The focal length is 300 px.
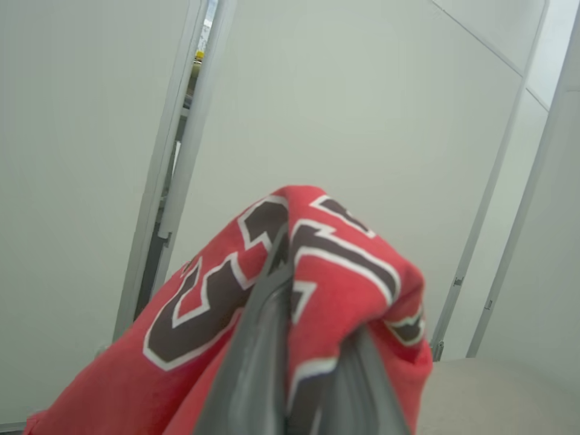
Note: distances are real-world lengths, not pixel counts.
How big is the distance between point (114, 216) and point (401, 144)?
73.7 centimetres

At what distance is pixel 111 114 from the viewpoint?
0.53 meters

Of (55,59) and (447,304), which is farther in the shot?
(447,304)

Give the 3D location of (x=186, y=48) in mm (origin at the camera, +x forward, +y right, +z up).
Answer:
(552, -193, 317)

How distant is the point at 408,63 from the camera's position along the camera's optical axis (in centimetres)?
77.5

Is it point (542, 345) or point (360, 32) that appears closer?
point (360, 32)

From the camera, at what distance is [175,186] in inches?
23.72

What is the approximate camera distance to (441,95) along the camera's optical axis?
2.825 ft

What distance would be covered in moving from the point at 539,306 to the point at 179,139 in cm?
105.2

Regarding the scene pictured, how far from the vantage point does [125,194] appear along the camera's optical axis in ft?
1.86

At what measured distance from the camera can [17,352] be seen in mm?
544

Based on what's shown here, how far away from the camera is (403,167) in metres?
0.86

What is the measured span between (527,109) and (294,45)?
94.7 centimetres

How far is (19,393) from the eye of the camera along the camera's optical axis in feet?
1.84

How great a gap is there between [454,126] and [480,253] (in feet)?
1.64

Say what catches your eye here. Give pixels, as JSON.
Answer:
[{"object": "jersey", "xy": [211, 307]}]

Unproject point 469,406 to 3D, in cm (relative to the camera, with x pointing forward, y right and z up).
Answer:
(45.7, 29.3, -31.0)
